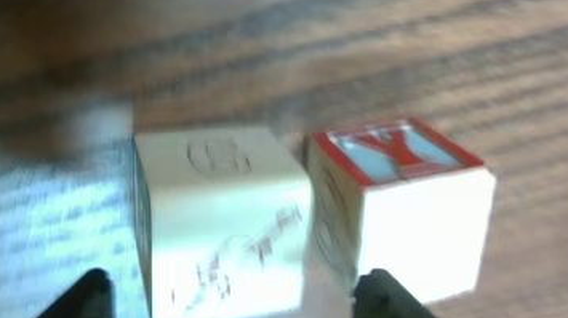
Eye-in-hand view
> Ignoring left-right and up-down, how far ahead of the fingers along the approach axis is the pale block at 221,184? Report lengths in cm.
0.7 cm
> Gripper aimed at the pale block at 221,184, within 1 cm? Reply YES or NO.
NO
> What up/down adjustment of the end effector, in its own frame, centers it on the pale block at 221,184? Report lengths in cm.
2.0 cm up
